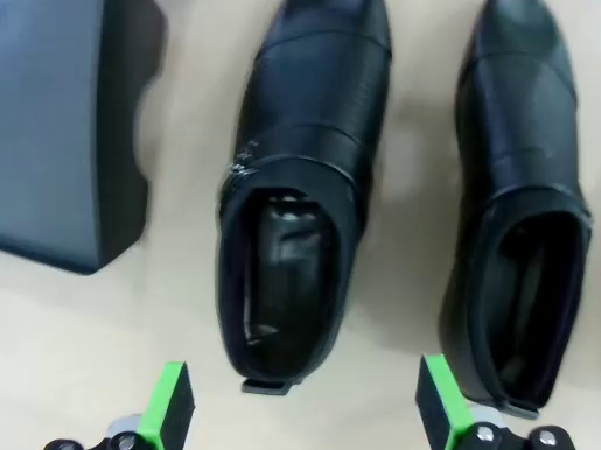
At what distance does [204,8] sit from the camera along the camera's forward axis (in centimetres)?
27.8

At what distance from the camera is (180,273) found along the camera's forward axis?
0.30 m

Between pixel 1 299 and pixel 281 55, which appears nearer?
pixel 281 55

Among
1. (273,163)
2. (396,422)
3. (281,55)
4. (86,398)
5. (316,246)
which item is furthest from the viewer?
(86,398)

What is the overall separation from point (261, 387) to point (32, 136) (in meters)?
0.20

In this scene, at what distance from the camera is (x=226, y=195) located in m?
0.21

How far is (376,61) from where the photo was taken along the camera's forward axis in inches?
9.27

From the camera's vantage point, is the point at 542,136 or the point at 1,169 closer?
the point at 542,136

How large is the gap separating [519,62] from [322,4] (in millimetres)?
123

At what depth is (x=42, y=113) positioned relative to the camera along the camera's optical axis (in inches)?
8.50

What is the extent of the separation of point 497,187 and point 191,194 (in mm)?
202

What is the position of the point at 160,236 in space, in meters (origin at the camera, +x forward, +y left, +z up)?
(0.301, 0.103, -0.008)

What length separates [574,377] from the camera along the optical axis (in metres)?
0.27

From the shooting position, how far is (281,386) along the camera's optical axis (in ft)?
0.67

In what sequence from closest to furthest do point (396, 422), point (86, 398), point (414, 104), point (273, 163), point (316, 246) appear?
point (273, 163), point (316, 246), point (414, 104), point (396, 422), point (86, 398)

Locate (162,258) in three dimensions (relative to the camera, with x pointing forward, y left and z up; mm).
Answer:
(303, 102, -24)

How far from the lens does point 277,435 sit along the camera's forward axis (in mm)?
308

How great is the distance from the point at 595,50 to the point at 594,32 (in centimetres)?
1.6

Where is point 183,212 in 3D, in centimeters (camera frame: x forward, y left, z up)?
(29.7, 8.4, 0.9)

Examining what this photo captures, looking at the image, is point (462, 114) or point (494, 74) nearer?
point (494, 74)

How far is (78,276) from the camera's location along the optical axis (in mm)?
316

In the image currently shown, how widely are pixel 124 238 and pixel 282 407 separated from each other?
0.17 metres

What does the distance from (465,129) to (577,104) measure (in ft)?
0.28
